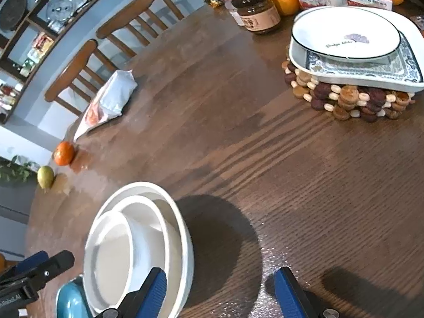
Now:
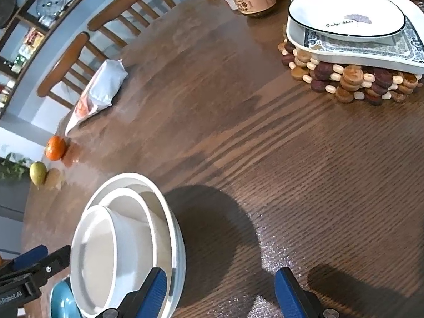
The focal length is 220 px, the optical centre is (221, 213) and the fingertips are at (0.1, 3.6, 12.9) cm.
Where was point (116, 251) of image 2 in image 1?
[132, 253]
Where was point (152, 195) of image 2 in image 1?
[164, 203]
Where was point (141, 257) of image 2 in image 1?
[153, 260]
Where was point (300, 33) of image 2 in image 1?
[302, 54]
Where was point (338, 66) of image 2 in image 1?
[335, 86]
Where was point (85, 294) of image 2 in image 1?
[98, 294]
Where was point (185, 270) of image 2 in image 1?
[193, 273]
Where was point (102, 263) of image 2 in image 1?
[115, 265]
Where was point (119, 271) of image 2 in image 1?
[133, 271]
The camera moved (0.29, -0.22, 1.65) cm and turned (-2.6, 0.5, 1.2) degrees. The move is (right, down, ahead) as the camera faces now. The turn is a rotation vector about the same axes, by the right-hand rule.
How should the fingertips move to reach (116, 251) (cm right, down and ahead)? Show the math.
Match in image 1: (132, 253)
Lens distortion: too large to triangulate
Depth ≈ 11.9 cm
Right of the camera ≈ -6.2 cm
Down from the camera ≈ 2.2 cm
From the fingertips = (right, down, depth) − fingertips = (-6.2, 2.2, 11.9) − (0.1, 3.6, 12.9) = (-6.3, -1.4, -1.0) cm
Would the fingertips close on that exact spot? no
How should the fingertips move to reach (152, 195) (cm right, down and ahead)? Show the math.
Match in image 1: (164, 203)
Lens distortion: small
Corrected for the turn = (164, 203) rotated by (2.6, -0.5, -1.2) degrees = (161, 194)
Disparity in x = 161 − 152 = 9 px, too small to triangulate
Depth ≈ 15.1 cm
Right of the camera ≈ -4.9 cm
Down from the camera ≈ -1.3 cm
From the fingertips = (right, down, depth) − fingertips = (-4.9, -1.3, 15.1) − (0.1, 3.6, 12.9) = (-5.0, -4.9, 2.2) cm
Would the fingertips close on that exact spot? no
